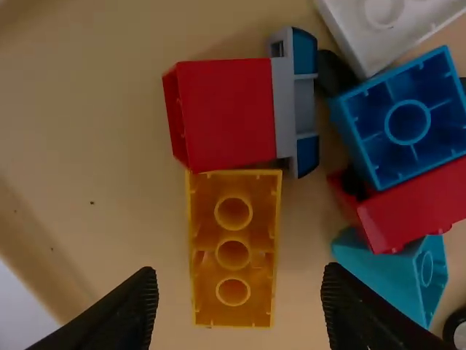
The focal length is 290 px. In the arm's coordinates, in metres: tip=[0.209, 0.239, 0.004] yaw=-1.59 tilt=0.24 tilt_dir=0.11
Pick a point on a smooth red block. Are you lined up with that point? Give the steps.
Smooth red block: at (227, 113)
Where the gripper would land: (241, 259)
Gap right in the image ≈ -0.005 m
Gap up in the image ≈ 0.055 m
Image right, in the arm's axes = (cos(yaw), sin(yaw)) = (cos(-1.59), sin(-1.59)) = (-0.019, -1.000)
Image up, in the arm's axes = (-sin(yaw), cos(yaw)) = (1.000, -0.019)
Move = gap right × image right + gap up × image up = -0.005 × (-0.019, -1.000) + 0.055 × (1.000, -0.019) = (0.055, 0.004) m
Target = tip + move = (0.209, 0.239) + (0.055, 0.004) = (0.264, 0.243) m
Length of the move = √(0.055² + 0.004²) = 0.055 m
Lined up (within 0.02 m)? 0.055 ≥ 0.02, so no
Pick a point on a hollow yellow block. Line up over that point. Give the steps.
Hollow yellow block: at (233, 310)
Where the gripper would land: (241, 259)
Gap right in the image ≈ -0.005 m
Gap up in the image ≈ -0.025 m
Image right, in the arm's axes = (cos(yaw), sin(yaw)) = (cos(-1.59), sin(-1.59)) = (-0.019, -1.000)
Image up, in the arm's axes = (-sin(yaw), cos(yaw)) = (1.000, -0.019)
Move = gap right × image right + gap up × image up = -0.005 × (-0.019, -1.000) + (-0.025) × (1.000, -0.019) = (-0.025, 0.005) m
Target = tip + move = (0.209, 0.239) + (-0.025, 0.005) = (0.184, 0.244) m
Length of the move = √((-0.025)² + 0.005²) = 0.025 m
Lined up already (within 0.02 m)? 0.025 ≥ 0.02, so no
